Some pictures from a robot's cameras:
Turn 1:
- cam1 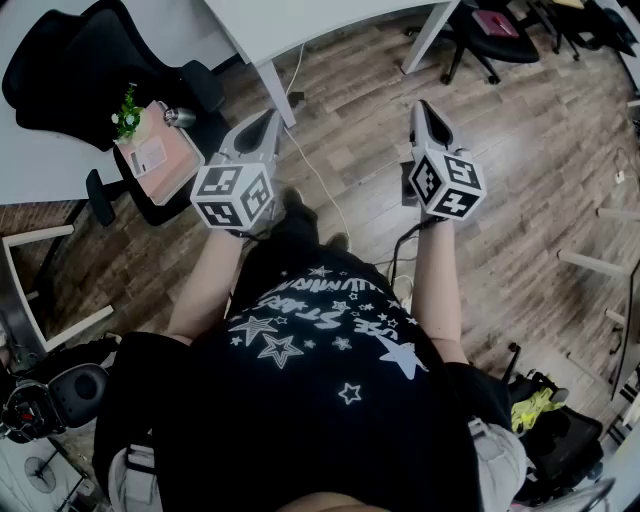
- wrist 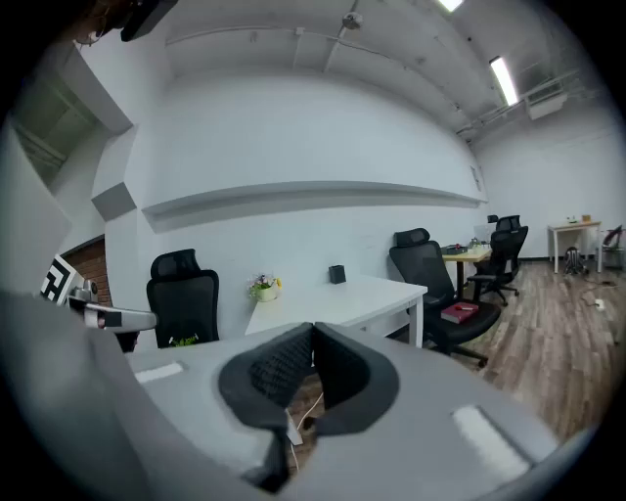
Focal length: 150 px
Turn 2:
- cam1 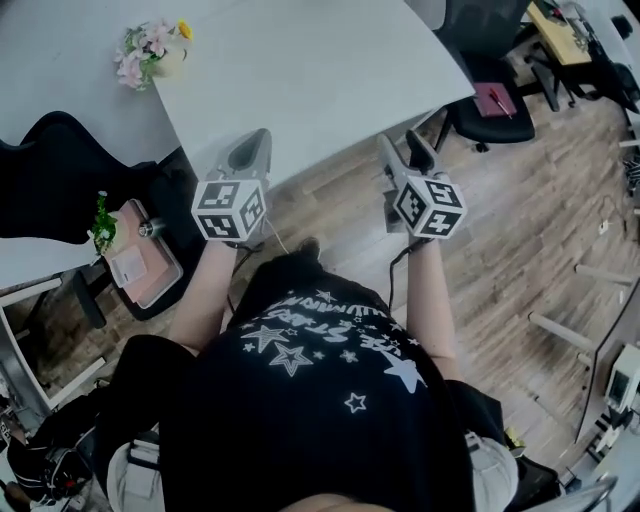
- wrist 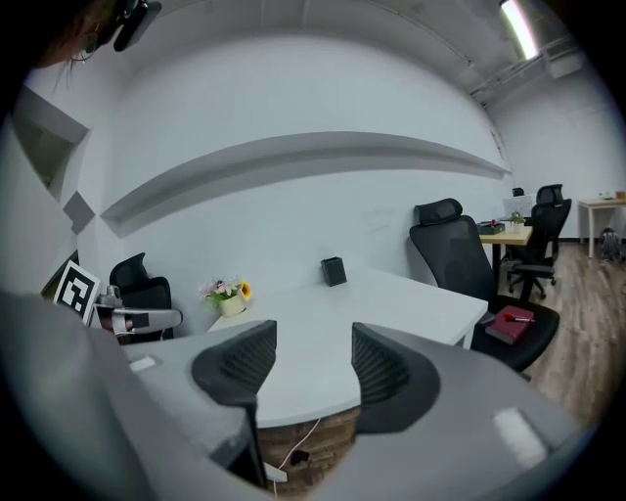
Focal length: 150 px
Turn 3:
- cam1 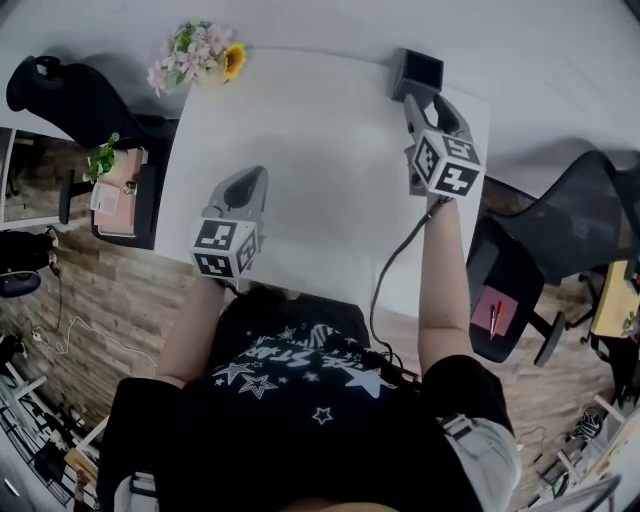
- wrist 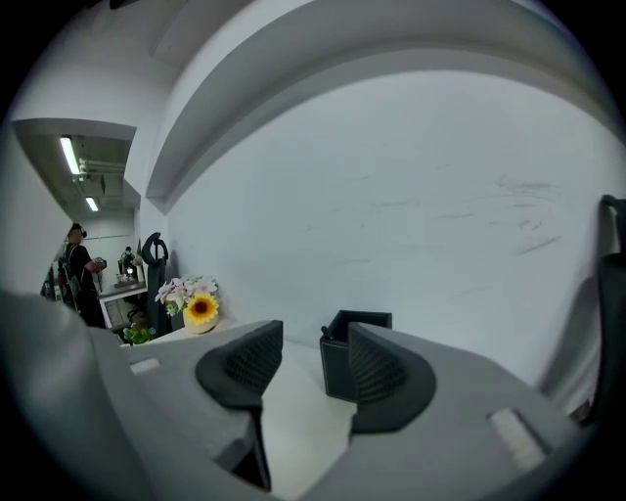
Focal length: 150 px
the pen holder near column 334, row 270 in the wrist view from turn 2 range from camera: 667 mm.
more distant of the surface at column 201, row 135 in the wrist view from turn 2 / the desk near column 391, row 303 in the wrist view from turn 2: The surface at column 201, row 135 in the wrist view from turn 2.
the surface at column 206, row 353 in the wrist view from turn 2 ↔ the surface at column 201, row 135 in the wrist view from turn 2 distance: 861 mm.
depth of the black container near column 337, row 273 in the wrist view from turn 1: 1002 mm.
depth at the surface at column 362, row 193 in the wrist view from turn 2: 806 mm.
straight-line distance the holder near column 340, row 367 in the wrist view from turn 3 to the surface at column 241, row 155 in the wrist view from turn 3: 522 mm.
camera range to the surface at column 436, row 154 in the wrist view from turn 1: 1517 mm.
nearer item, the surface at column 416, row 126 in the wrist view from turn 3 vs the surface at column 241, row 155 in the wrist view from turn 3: The surface at column 416, row 126 in the wrist view from turn 3.
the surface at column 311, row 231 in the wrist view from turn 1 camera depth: 1081 mm.
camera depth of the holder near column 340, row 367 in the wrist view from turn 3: 154 mm.
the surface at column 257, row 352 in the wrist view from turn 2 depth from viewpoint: 75 mm.
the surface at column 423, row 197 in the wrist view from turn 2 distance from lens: 907 mm.
